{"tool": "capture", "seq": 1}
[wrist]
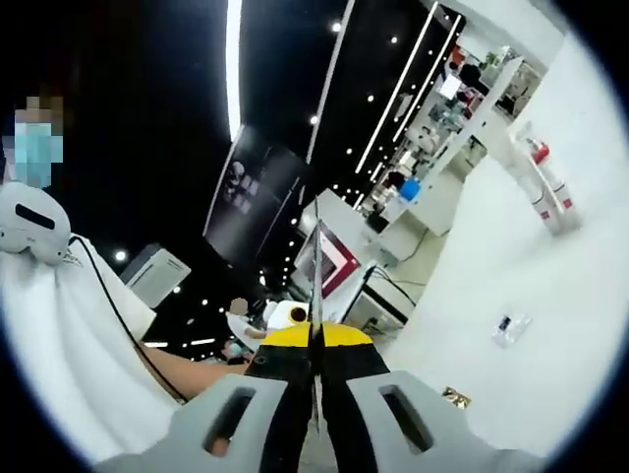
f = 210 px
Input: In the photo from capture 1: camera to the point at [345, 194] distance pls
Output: 5.48 m.
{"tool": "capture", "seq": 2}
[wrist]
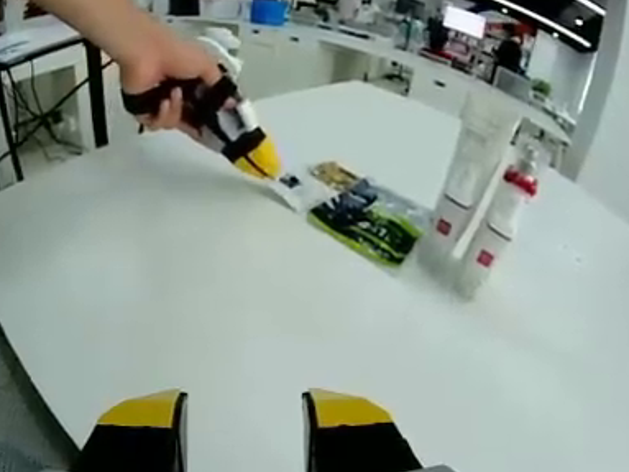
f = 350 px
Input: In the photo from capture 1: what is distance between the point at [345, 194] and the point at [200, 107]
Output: 4.38 m.
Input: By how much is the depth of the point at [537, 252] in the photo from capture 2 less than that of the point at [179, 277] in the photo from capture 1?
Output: 2.04 m.
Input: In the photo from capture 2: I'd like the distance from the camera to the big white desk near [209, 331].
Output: 0.25 m.
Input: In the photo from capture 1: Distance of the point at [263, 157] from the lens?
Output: 0.69 m.
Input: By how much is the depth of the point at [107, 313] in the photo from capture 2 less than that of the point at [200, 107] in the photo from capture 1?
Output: 1.33 m.
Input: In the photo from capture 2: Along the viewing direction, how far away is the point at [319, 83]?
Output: 2.80 m.
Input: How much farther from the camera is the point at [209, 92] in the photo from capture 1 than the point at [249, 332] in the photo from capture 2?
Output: 1.26 m.
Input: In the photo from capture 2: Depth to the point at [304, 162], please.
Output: 0.50 m.
